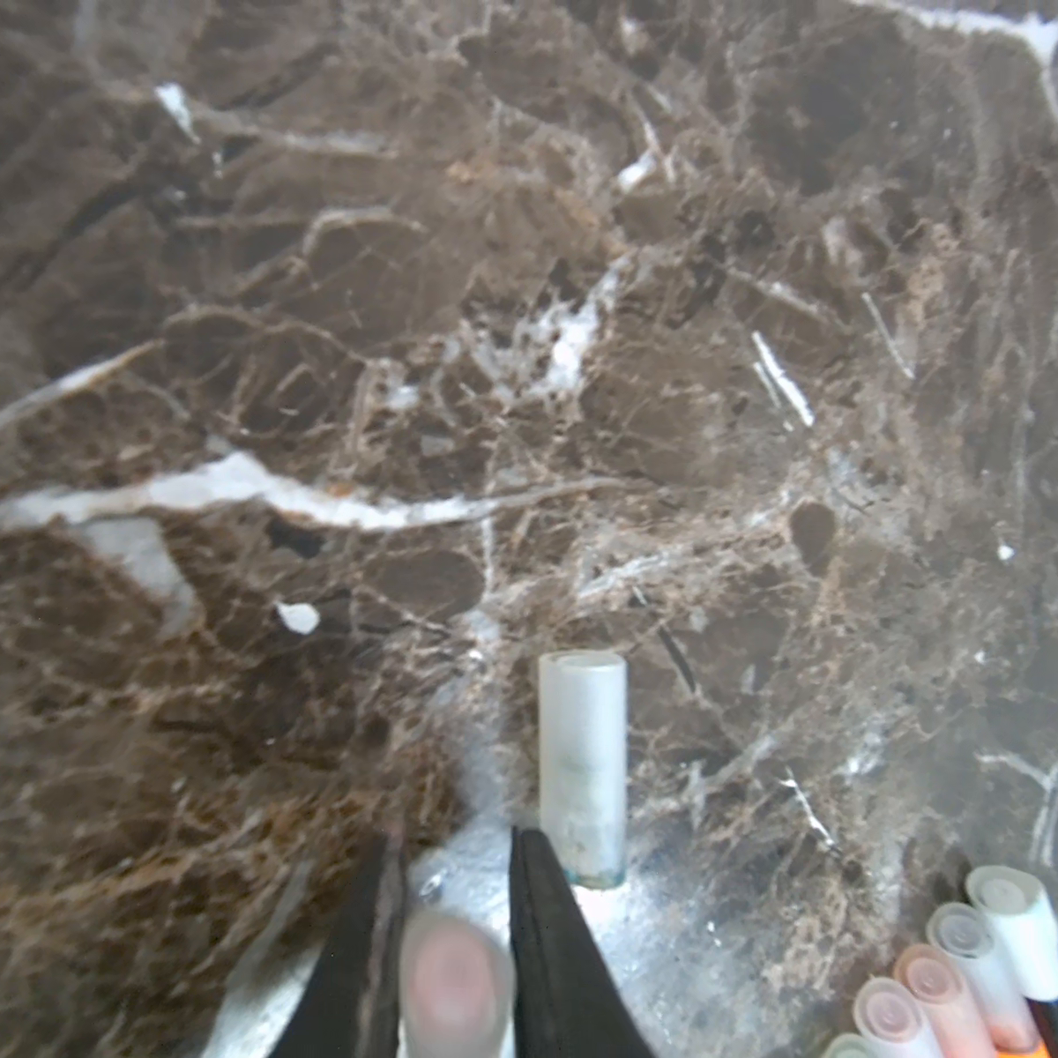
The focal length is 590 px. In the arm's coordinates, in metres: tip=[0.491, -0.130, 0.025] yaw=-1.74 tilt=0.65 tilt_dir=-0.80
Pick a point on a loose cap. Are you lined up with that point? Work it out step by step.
Loose cap: at (584, 762)
Spot straight below the gripper: (438, 841)
Gap right in the image ≈ 0.022 m
Gap up in the image ≈ 0.014 m
Image right, in the arm's axes = (cos(yaw), sin(yaw)) = (cos(-1.74), sin(-1.74)) = (-0.168, -0.986)
Image up, in the arm's axes = (-sin(yaw), cos(yaw)) = (0.986, -0.168)
Move = gap right × image right + gap up × image up = 0.022 × (-0.168, -0.986) + 0.014 × (0.986, -0.168) = (0.010, -0.024) m
Target = tip + move = (0.491, -0.130) + (0.010, -0.024) = (0.501, -0.154) m
Distance to move = √(0.010² + (-0.024)²) = 0.026 m
Lined up (within 0.02 m)? 0.026 ≥ 0.02, so no
